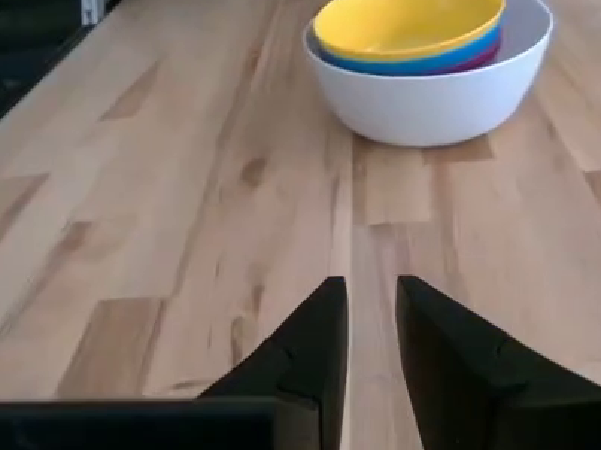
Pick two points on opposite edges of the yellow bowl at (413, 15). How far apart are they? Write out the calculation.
Real size ~ 11.9 cm
Edge pixels: (315, 33), (503, 0)
Apparent size = sqrt((503 - 315)**2 + (33 - 0)**2) = 191 px
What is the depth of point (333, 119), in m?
0.364
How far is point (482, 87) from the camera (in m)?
0.276
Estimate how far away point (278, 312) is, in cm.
23.7
